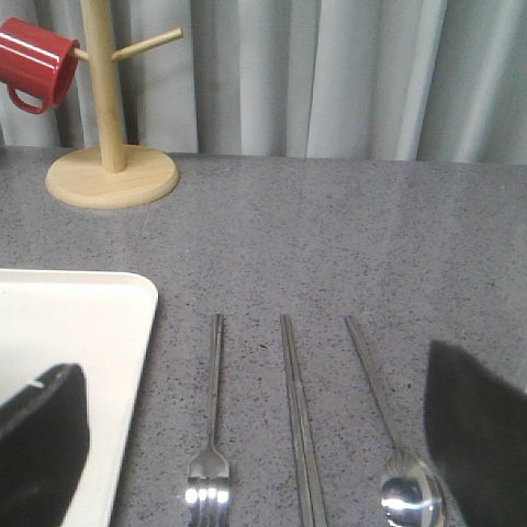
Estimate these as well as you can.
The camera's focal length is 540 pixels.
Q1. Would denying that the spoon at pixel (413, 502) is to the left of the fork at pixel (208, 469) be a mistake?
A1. No

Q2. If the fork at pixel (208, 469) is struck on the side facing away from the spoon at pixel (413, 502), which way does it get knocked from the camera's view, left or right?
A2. Right

